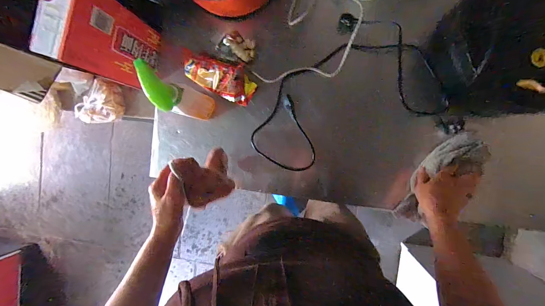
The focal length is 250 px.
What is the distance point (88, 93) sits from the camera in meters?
0.89

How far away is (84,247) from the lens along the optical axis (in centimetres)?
152.5

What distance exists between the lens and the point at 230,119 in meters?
0.65

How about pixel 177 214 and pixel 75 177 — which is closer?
pixel 177 214

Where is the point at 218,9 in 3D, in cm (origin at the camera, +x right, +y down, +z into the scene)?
(-13.4, -35.9, 62.3)

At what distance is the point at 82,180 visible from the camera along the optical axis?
1544 mm

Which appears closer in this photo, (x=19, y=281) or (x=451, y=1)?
(x=451, y=1)

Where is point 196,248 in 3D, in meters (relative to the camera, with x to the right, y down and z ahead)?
(-0.469, 0.589, 1.533)

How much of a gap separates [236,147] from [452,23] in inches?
22.79

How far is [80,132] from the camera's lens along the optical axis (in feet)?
5.00

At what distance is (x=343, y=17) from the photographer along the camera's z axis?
1.973ft

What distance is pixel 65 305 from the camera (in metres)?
1.63

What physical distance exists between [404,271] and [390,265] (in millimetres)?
70

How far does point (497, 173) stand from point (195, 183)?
1.27 metres

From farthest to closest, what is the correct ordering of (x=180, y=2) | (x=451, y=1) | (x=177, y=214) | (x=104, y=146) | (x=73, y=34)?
(x=104, y=146), (x=180, y=2), (x=451, y=1), (x=73, y=34), (x=177, y=214)

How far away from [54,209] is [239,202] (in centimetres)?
117.9

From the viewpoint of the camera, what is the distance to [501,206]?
1126 millimetres

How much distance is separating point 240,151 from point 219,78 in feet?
0.64

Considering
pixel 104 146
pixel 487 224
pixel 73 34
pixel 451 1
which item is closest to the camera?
pixel 73 34

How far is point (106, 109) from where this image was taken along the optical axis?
857mm

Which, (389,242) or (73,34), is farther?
(389,242)

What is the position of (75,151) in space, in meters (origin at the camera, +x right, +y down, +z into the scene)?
(-1.216, -0.006, 1.539)

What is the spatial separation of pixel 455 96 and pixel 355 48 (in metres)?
0.25
